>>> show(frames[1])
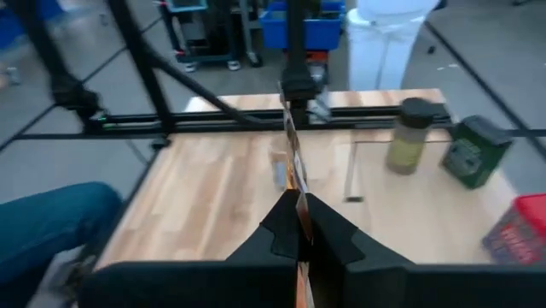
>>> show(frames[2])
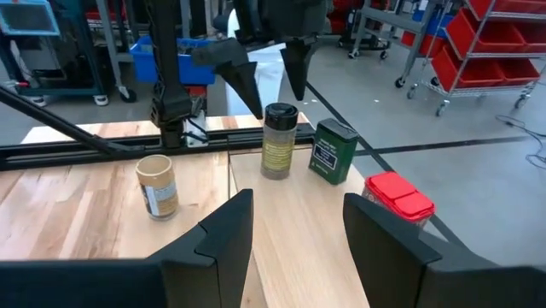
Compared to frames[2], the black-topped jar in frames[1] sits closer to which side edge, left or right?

Right

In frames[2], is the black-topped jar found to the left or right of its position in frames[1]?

Left

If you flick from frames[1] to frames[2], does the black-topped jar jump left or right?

Left

